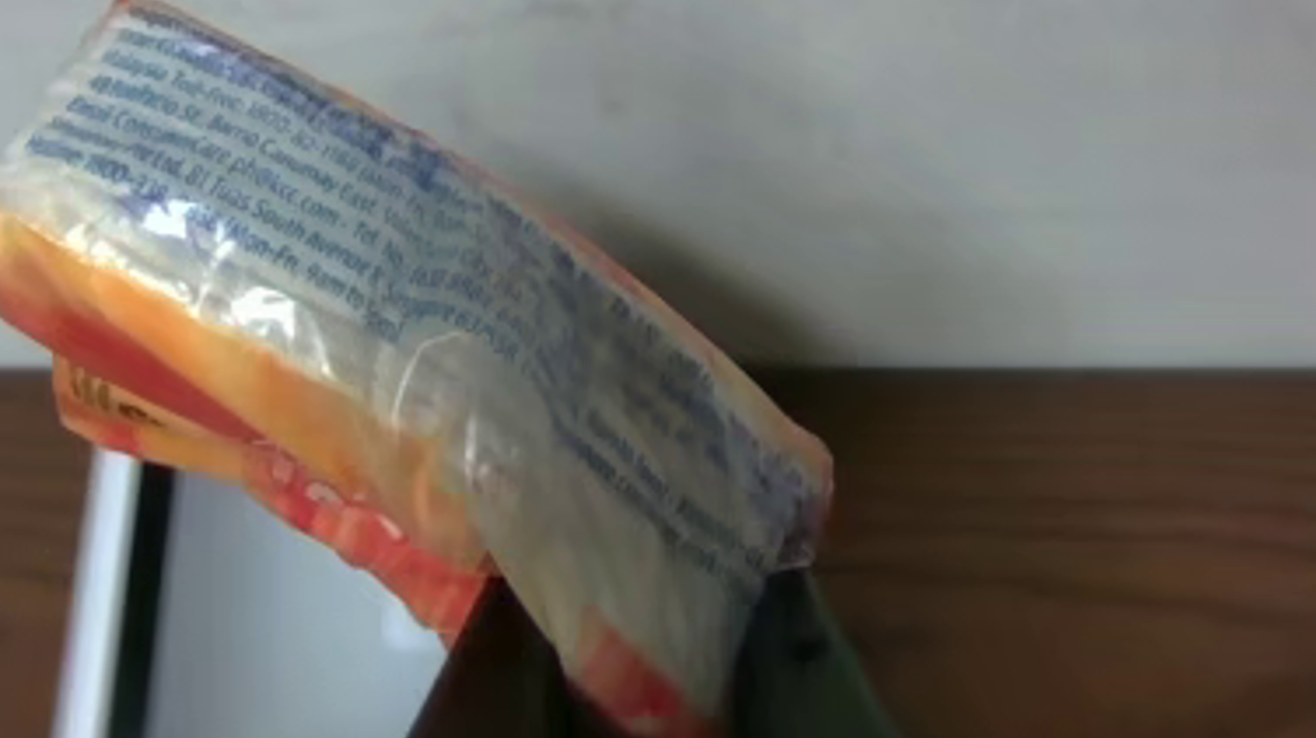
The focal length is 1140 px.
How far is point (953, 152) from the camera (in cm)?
21.9
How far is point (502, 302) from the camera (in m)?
0.079
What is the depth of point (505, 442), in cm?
7.4
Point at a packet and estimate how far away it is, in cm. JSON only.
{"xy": [341, 334], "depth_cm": 7.4}
